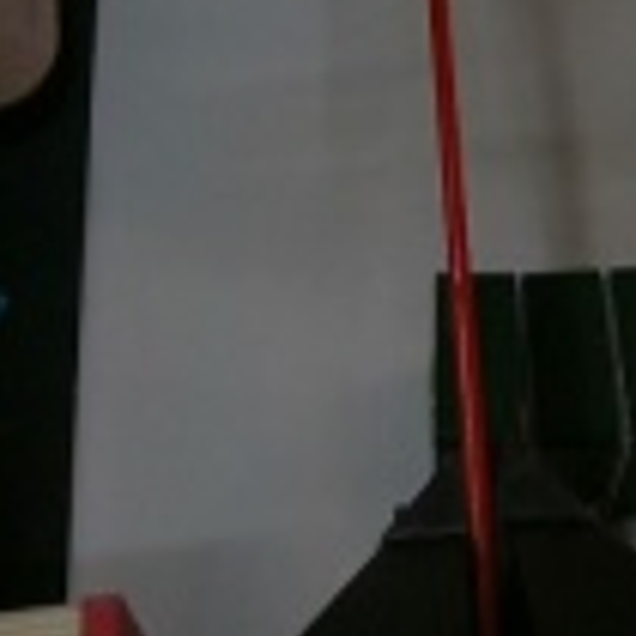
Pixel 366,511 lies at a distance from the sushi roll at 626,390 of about 6.8cm.
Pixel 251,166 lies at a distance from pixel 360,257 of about 4.0cm.
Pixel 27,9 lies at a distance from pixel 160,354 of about 10.7cm.
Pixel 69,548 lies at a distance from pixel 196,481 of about 3.3cm.
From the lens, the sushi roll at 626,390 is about 19.7cm away.
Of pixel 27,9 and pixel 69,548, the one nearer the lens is pixel 69,548.
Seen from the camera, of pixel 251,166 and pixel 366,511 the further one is pixel 251,166.
